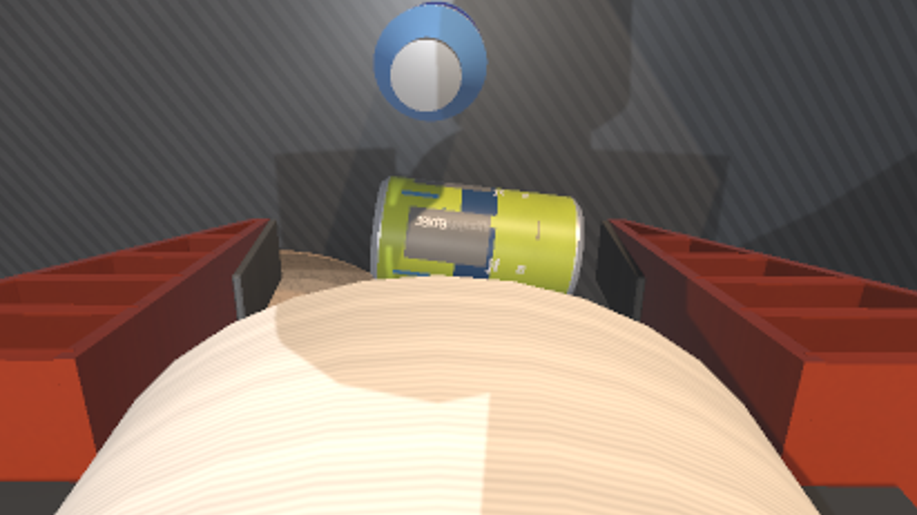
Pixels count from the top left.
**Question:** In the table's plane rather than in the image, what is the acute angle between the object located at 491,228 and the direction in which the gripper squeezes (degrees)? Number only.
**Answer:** 6

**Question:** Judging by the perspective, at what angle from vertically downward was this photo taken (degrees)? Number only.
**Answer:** 24

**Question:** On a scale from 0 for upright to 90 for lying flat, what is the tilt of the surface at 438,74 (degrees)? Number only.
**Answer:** 90

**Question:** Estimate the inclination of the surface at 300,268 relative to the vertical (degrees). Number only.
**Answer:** 55

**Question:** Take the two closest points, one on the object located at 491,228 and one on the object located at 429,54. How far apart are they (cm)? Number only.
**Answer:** 5

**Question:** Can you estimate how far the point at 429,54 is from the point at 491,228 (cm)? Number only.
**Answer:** 13

